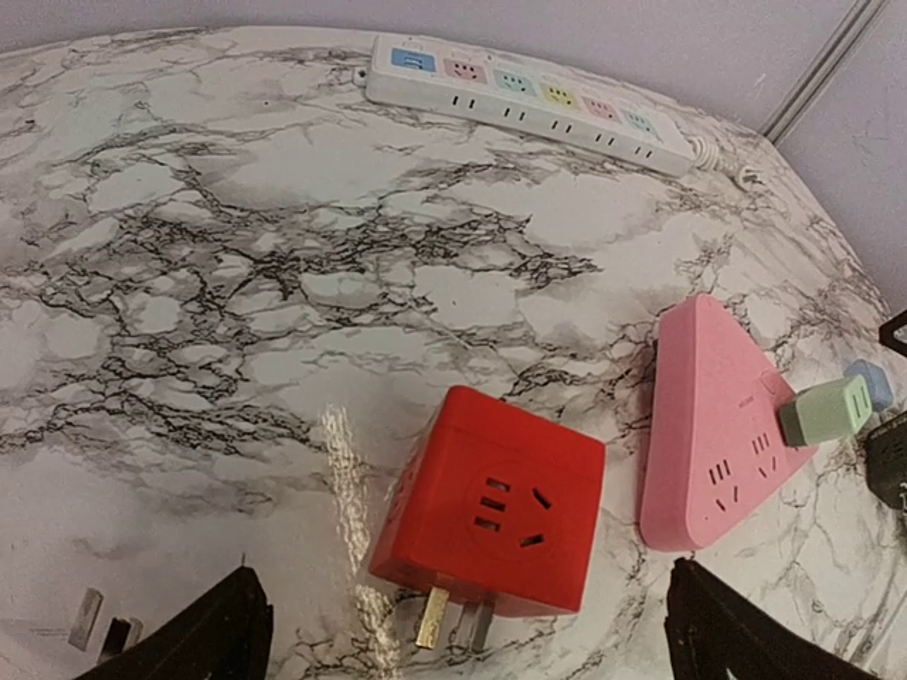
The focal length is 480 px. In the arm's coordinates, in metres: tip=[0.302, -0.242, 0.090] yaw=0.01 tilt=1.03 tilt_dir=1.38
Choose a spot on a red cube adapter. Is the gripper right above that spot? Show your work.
Red cube adapter: at (489, 527)
Spot straight below the gripper: (396, 608)
Offset right in the image: about 0.016 m
Offset up in the image: about 0.022 m
Image right, in the arm's axes = (cos(yaw), sin(yaw)) = (cos(0.01), sin(0.01)) = (1.000, 0.010)
Image up, in the arm's axes = (-sin(yaw), cos(yaw)) = (-0.010, 1.000)
Move = offset right * image right + offset up * image up = 0.016 * (1.000, 0.010) + 0.022 * (-0.010, 1.000) = (0.016, 0.022) m
Goal = tip + move = (0.302, -0.242) + (0.016, 0.022) = (0.318, -0.220) m
Distance to move = sqrt(0.016^2 + 0.022^2) = 0.027 m
Lined up (within 0.02 m)? 0.027 >= 0.02, so no
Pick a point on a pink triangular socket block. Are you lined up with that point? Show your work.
Pink triangular socket block: at (719, 456)
Spot straight below the gripper: (396, 608)
Offset right in the image: about 0.142 m
Offset up in the image: about 0.060 m
Image right, in the arm's axes = (cos(yaw), sin(yaw)) = (cos(0.01), sin(0.01)) = (1.000, 0.010)
Image up, in the arm's axes = (-sin(yaw), cos(yaw)) = (-0.010, 1.000)
Move = offset right * image right + offset up * image up = 0.142 * (1.000, 0.010) + 0.060 * (-0.010, 1.000) = (0.141, 0.061) m
Goal = tip + move = (0.302, -0.242) + (0.141, 0.061) = (0.443, -0.181) m
Distance to move = sqrt(0.141^2 + 0.061^2) = 0.154 m
Lined up (within 0.02 m)? 0.154 >= 0.02, so no
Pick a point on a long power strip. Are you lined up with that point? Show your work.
Long power strip: at (427, 74)
Spot straight below the gripper: (396, 608)
Offset right in the image: about -0.010 m (measured in the arm's xy plane; from this camera angle, the point appears right of the landing spot)
Offset up in the image: about 0.336 m
Image right, in the arm's axes = (cos(yaw), sin(yaw)) = (cos(0.01), sin(0.01)) = (1.000, 0.010)
Image up, in the arm's axes = (-sin(yaw), cos(yaw)) = (-0.010, 1.000)
Move = offset right * image right + offset up * image up = -0.010 * (1.000, 0.010) + 0.336 * (-0.010, 1.000) = (-0.013, 0.336) m
Goal = tip + move = (0.302, -0.242) + (-0.013, 0.336) = (0.289, 0.094) m
Distance to move = sqrt((-0.013)^2 + 0.336^2) = 0.336 m
Lined up (within 0.02 m)? 0.336 >= 0.02, so no
